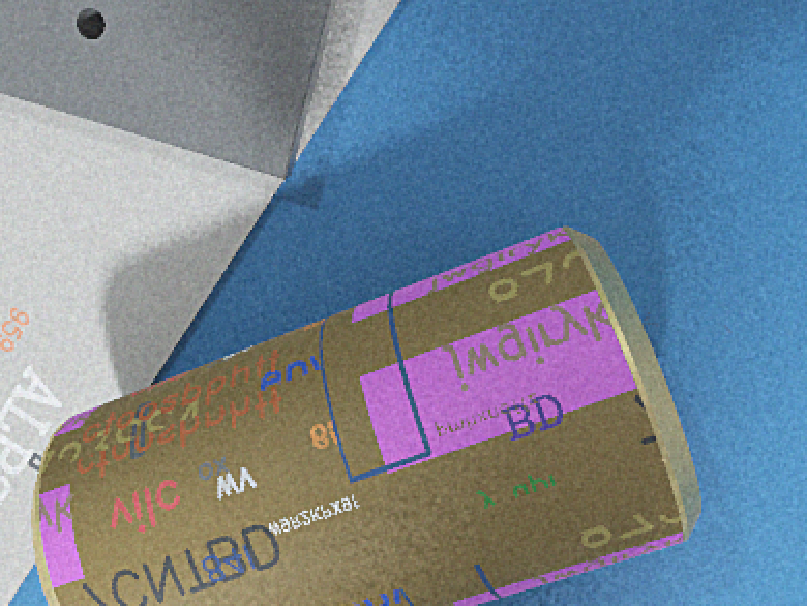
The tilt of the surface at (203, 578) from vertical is 85 degrees.
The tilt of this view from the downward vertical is 14 degrees.
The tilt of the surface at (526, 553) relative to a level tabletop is 23 degrees.
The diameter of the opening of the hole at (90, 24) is 0.006m.
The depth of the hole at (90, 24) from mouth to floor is 0.009m.
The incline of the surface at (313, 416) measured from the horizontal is 44 degrees.
